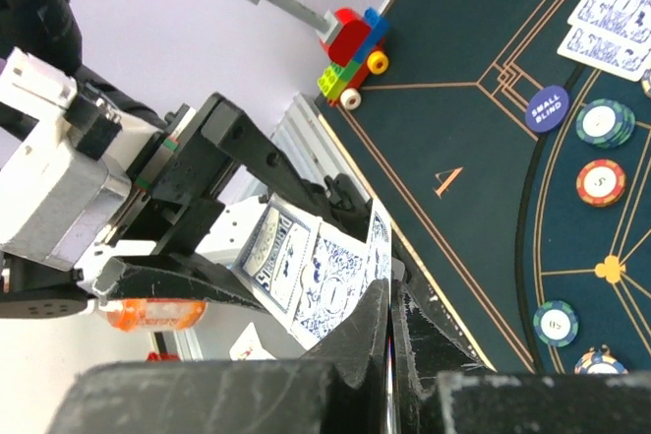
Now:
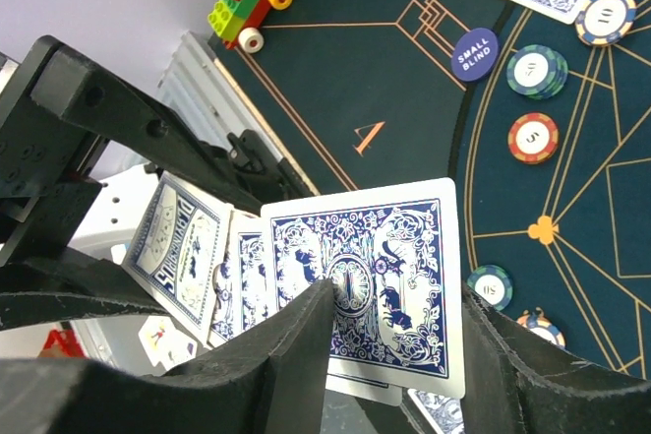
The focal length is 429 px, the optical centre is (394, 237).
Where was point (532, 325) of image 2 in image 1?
[597, 361]
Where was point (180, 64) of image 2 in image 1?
[290, 119]
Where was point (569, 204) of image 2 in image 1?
[637, 245]
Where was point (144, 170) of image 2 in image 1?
[257, 201]
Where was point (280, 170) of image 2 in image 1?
[367, 209]
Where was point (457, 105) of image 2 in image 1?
[530, 153]
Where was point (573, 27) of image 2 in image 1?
[640, 83]
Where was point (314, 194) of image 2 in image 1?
[396, 232]
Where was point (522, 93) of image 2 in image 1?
[590, 142]
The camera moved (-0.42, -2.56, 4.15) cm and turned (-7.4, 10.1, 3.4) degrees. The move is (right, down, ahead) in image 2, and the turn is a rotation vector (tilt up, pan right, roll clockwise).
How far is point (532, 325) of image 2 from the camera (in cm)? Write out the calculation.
Match in image 1: (597, 361)
Lens distortion: small
With the camera's turn undone = (597, 361) rotated by (7.4, -10.1, -3.4) degrees = (512, 288)
Shift in y = 288 - 325 = -37 px
Pixels from centre = 288 - 237 = 51 px
Depth = (focal length * move down - pixels from centre * move ahead) / shift = (429 * (-2.56) - 51 * 4.15) / (-37) = (-1098.24 - 211.65) / (-37) = -1309.89 / (-37) = 35.4 cm
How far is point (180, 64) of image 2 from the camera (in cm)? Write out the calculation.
Match in image 1: (290, 119)
Lens distortion: small
With the camera's turn undone = (290, 119) rotated by (7.4, -10.1, -3.4) degrees = (189, 56)
Shift in x = 189 - 180 = 9 px, too small to triangulate
Estimated depth ~ 60.9 cm
